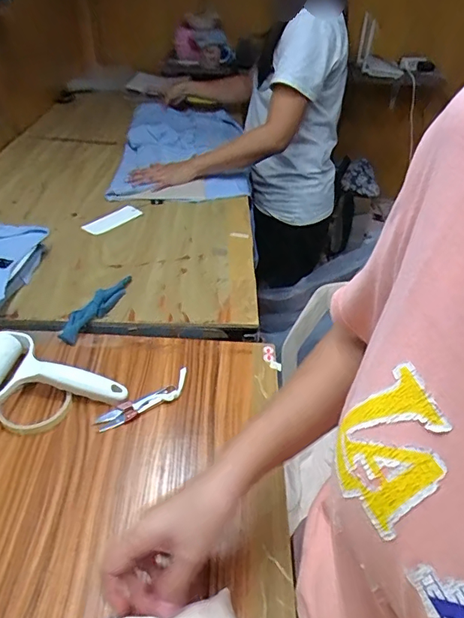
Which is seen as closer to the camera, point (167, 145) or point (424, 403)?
point (424, 403)

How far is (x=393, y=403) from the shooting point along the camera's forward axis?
224mm

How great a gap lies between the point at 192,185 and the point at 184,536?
32.97 inches

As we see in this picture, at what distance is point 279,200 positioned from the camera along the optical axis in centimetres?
125.4

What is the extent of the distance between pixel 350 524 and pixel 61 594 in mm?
305

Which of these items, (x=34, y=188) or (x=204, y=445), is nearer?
(x=204, y=445)

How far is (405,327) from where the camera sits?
0.767 ft

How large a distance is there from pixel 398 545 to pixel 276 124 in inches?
38.28

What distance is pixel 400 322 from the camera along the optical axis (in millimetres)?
239

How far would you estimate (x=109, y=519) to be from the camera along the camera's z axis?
46.5 centimetres

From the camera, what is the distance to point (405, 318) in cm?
23.6

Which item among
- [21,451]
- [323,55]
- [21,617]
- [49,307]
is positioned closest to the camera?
[21,617]

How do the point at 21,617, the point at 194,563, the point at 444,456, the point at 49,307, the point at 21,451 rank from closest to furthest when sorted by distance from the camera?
the point at 444,456
the point at 194,563
the point at 21,617
the point at 21,451
the point at 49,307

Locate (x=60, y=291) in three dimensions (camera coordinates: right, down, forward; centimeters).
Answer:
(-26.5, -2.7, 72.7)

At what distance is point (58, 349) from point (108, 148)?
0.78 m

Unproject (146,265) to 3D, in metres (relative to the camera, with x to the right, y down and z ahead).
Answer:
(-0.145, -0.075, 0.800)

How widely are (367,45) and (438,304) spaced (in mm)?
1938

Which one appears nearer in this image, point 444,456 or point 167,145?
point 444,456

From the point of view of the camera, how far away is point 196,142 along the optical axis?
127.4cm

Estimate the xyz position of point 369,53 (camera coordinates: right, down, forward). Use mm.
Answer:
(529, -987, 1816)

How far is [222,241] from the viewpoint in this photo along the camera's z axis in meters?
0.90

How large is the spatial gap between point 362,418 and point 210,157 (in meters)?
0.95

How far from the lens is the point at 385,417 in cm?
22.5
